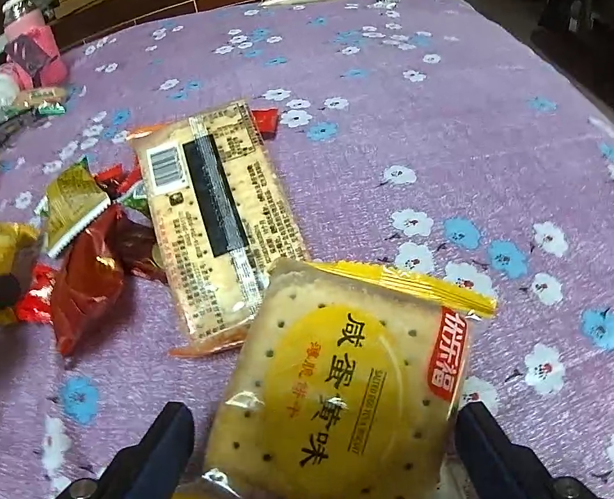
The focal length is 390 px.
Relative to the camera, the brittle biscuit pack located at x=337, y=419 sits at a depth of 10.2 cm.
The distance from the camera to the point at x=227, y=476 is 9.6 cm.
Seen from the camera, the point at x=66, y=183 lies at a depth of 21.4 cm.
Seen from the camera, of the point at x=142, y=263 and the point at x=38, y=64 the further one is the point at x=38, y=64.
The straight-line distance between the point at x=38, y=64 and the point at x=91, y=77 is 10.2 cm.
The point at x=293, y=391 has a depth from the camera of 10.7 cm.
